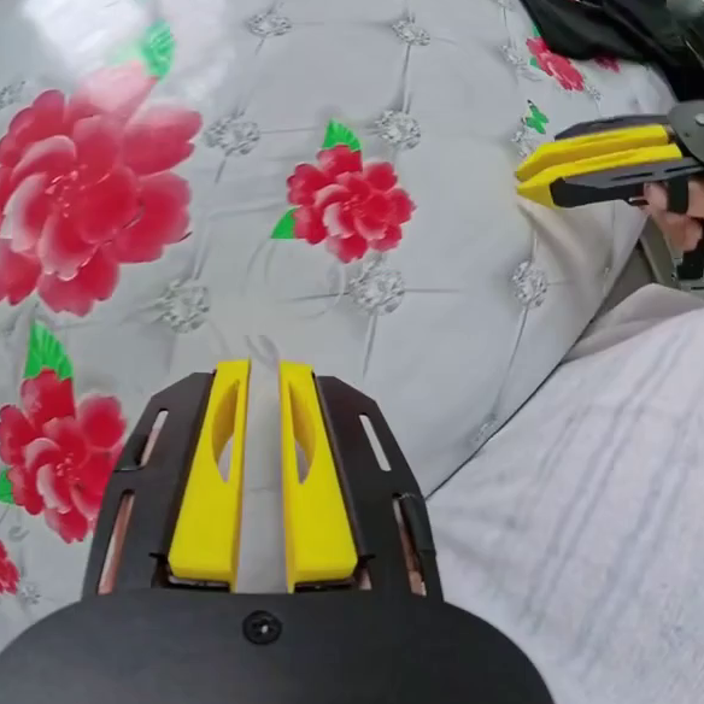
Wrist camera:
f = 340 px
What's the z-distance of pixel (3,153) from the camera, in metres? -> 0.150
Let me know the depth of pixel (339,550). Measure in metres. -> 0.064
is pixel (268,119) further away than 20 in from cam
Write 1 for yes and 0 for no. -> 0
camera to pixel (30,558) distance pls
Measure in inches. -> 6.6
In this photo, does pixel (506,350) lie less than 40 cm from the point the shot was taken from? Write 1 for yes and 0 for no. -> 1
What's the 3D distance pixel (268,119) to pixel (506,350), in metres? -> 0.236
